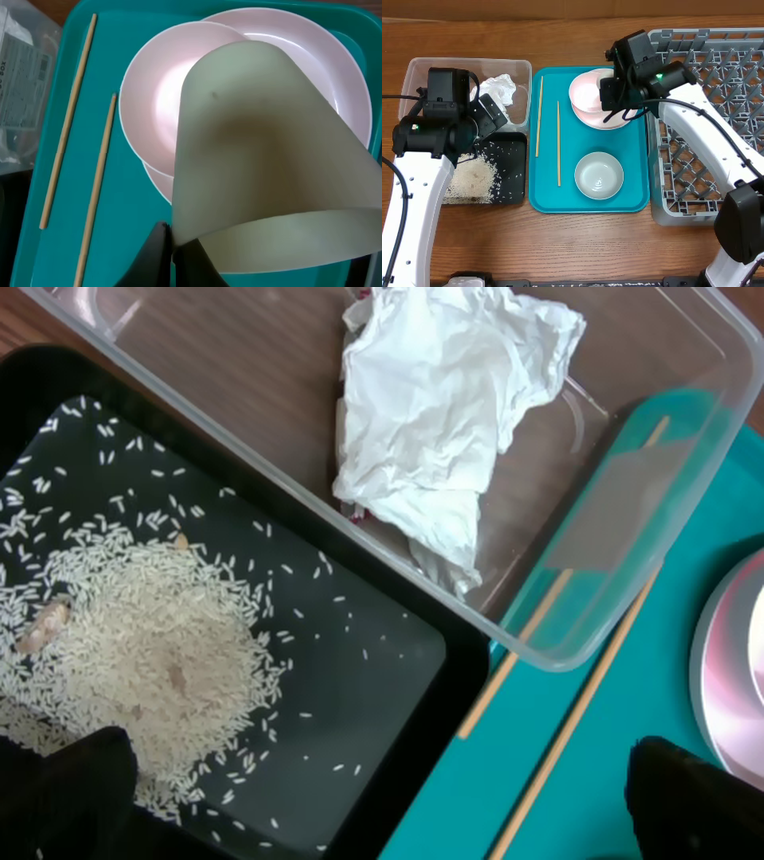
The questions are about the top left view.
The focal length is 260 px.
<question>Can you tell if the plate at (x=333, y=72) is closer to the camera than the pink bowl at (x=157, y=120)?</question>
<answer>Yes.</answer>
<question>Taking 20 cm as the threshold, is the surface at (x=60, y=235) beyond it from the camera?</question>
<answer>Yes.</answer>
